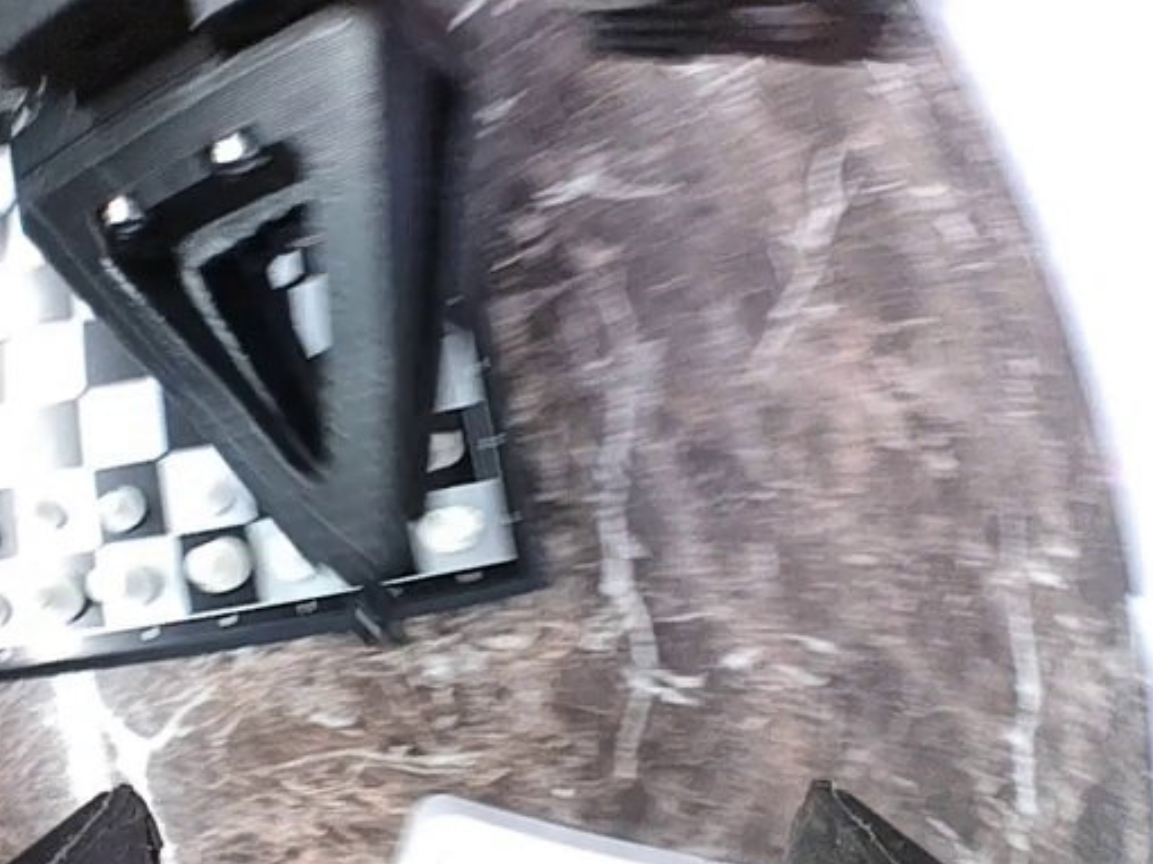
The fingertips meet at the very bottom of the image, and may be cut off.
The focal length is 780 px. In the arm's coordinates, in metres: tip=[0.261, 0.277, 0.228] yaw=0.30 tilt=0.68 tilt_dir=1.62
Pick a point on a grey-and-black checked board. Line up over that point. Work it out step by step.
Grey-and-black checked board: pixel (21, 408)
Where the gripper would land: (368, 692)
Offset right in the image ≈ -0.149 m
Offset up in the image ≈ 0.108 m
Image right, in the arm's axes = (cos(yaw), sin(yaw)) = (cos(0.30), sin(0.30)) = (0.955, 0.296)
Image up, in the arm's axes = (-sin(yaw), cos(yaw)) = (-0.296, 0.955)
Move = offset right × image right + offset up × image up = -0.149 × (0.955, 0.296) + 0.108 × (-0.296, 0.955) = (-0.174, 0.059) m
Target = tip + move = (0.261, 0.277) + (-0.174, 0.059) = (0.087, 0.336) m
Distance to move = √((-0.174)² + 0.059²) = 0.184 m
Lined up before the move (within 0.02 m)? 0.184 ≥ 0.02, so no
